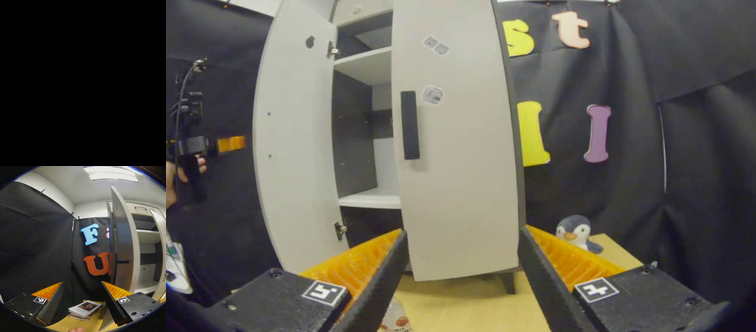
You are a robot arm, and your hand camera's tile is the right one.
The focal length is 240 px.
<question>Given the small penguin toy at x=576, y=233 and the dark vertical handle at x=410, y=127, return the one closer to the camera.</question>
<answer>the dark vertical handle</answer>
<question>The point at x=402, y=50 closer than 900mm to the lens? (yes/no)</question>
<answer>yes</answer>
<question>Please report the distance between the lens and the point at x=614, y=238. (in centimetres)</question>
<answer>100.6cm</answer>
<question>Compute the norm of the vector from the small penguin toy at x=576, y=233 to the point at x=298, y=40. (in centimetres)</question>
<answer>98.7cm</answer>
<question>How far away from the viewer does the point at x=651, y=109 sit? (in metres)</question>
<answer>0.861m</answer>
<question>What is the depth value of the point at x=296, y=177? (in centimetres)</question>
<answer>44.8cm</answer>
